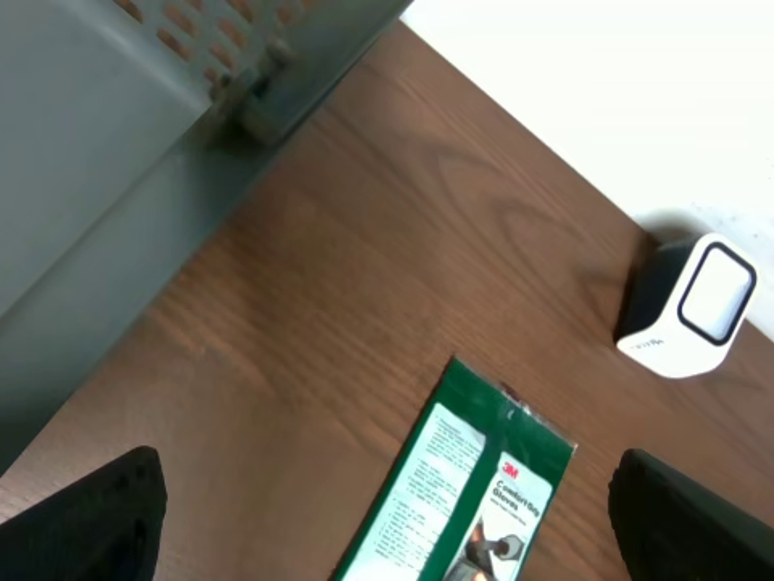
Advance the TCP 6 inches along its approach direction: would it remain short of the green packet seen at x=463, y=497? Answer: yes
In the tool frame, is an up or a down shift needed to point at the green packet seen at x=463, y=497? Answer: down
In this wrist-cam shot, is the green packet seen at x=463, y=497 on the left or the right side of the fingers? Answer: right
